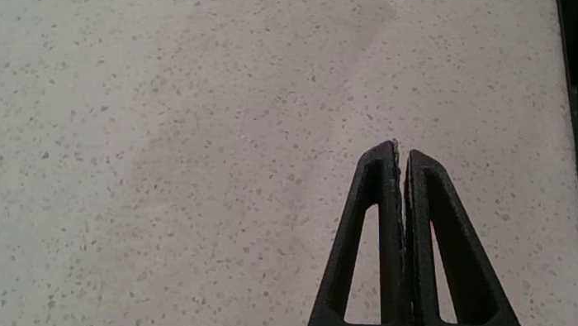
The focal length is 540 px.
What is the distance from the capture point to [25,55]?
1.326 ft

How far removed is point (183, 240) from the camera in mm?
321

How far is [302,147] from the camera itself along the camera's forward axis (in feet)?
1.147

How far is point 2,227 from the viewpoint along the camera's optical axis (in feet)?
1.098

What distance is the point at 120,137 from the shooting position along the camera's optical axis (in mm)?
362

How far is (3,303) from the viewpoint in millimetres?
310

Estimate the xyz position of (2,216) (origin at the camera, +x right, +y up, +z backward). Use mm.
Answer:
(-170, -32, -339)

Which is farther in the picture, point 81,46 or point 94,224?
point 81,46

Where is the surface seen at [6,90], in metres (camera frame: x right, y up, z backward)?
(-0.191, 0.049, -0.389)

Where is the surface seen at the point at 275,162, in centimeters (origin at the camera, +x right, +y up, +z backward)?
(-0.8, 0.0, -34.5)

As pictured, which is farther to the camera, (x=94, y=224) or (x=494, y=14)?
(x=494, y=14)

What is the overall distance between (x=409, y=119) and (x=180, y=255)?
0.558 feet

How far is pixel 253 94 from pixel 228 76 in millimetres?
25

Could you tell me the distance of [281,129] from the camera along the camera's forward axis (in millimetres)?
357

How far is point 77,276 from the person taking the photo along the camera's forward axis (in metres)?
0.315

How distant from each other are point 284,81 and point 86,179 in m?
0.143

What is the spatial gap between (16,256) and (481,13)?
35.9 cm

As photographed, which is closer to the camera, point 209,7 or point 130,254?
point 130,254

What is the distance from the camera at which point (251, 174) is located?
0.341m

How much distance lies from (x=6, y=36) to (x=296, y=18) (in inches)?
8.27

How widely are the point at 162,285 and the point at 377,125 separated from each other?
0.167 meters
